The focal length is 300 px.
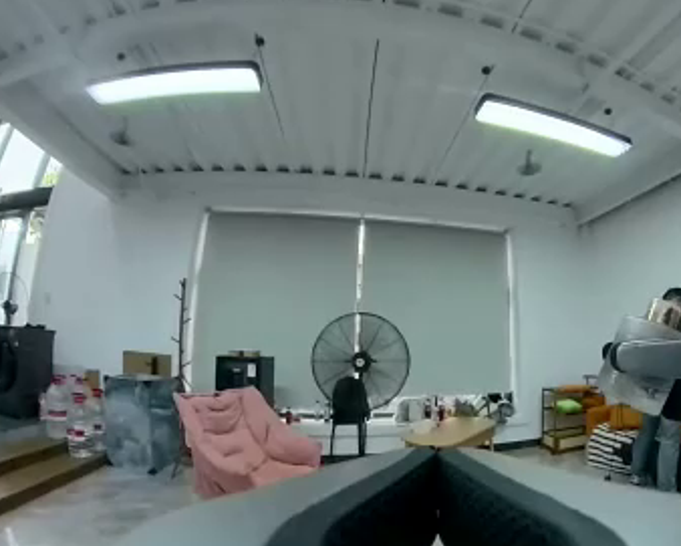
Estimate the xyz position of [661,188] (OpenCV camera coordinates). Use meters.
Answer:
(3.202, -1.009, 1.974)

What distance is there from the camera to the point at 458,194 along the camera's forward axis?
327.6 centimetres

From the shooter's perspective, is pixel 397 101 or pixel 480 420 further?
pixel 480 420

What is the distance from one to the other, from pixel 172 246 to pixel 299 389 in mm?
2066

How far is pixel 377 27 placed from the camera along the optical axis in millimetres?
1403

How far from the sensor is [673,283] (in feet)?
5.864

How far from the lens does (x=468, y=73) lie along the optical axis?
173.2cm

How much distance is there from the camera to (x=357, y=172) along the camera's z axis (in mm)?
3256

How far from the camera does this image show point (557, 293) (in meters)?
3.028

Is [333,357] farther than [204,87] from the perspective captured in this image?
Yes

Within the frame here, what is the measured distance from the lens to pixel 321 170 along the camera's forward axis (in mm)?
3319

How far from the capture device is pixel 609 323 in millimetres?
2581

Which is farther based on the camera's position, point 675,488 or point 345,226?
point 345,226

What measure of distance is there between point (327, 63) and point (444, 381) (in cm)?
310.8

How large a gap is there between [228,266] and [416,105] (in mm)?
2536

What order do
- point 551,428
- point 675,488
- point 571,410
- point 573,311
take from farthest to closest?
point 573,311 > point 551,428 > point 571,410 > point 675,488

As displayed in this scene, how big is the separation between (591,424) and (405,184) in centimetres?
321.7

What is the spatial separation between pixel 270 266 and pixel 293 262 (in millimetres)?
248

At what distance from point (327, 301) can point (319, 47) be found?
2348mm

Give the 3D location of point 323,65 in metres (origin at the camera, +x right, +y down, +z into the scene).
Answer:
(-0.183, -1.383, 1.913)

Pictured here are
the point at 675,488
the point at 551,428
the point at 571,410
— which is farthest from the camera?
the point at 551,428

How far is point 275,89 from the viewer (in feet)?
7.189

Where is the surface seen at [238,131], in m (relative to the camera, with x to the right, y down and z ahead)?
(-0.952, -1.251, 2.727)
